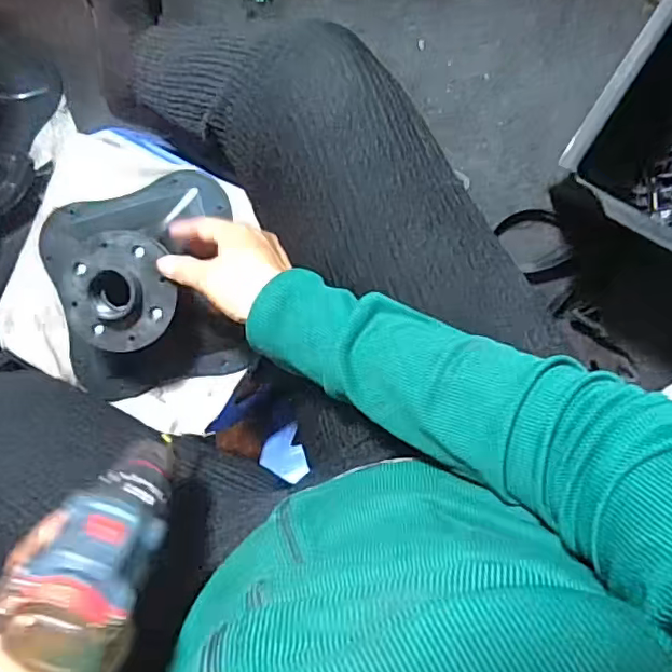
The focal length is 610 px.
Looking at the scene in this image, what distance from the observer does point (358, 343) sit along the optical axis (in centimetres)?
37.5

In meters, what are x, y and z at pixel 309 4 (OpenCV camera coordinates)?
(-0.035, -0.426, 0.754)

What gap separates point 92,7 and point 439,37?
43.7 cm

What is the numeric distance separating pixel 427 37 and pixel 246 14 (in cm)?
23.8

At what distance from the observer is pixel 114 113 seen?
78.9cm

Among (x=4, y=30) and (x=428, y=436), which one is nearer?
(x=428, y=436)

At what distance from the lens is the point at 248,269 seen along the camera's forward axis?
43.4 cm

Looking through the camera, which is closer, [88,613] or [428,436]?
[88,613]

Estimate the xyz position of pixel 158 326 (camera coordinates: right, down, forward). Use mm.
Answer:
(-146, -8, 492)

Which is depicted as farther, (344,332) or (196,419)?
(196,419)

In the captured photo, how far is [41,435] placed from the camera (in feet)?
1.784

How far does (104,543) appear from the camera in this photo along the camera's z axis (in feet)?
1.072

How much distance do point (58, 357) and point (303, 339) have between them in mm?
311

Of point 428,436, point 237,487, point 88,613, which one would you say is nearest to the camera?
point 88,613

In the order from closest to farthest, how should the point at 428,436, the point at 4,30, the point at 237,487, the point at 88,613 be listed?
the point at 88,613
the point at 428,436
the point at 237,487
the point at 4,30

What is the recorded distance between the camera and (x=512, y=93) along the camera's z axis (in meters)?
0.729

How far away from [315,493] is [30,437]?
0.305 metres

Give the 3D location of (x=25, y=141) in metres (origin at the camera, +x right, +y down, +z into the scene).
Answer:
(-0.418, -0.261, 0.784)

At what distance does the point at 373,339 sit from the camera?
0.375 meters

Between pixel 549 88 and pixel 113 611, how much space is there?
2.297 ft

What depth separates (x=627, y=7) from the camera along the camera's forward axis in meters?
0.686

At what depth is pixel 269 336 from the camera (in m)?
0.396

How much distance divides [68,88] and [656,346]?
812mm
